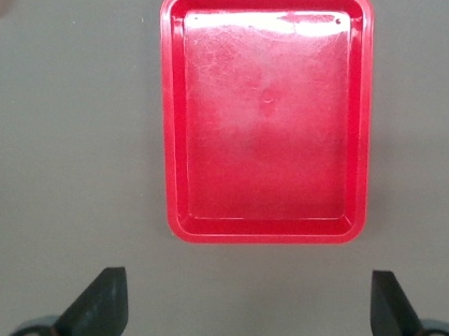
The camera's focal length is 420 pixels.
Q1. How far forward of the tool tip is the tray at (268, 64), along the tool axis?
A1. 403 millimeters

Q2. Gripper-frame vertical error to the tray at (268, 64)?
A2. Up: 98 millimeters

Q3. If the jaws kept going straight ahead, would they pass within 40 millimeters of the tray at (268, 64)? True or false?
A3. False

